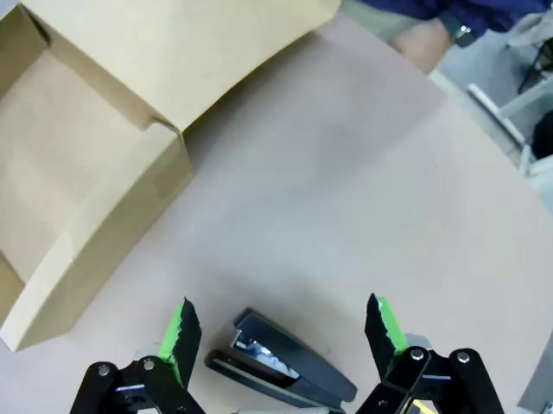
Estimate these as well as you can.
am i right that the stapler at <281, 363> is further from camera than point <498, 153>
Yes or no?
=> no
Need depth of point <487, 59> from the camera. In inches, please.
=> 59.3 inches
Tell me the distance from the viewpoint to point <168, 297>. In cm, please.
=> 23.6 centimetres
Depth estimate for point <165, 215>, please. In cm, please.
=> 24.6 centimetres
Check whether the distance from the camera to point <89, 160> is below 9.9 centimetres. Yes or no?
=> no
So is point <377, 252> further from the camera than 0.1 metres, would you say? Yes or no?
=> yes
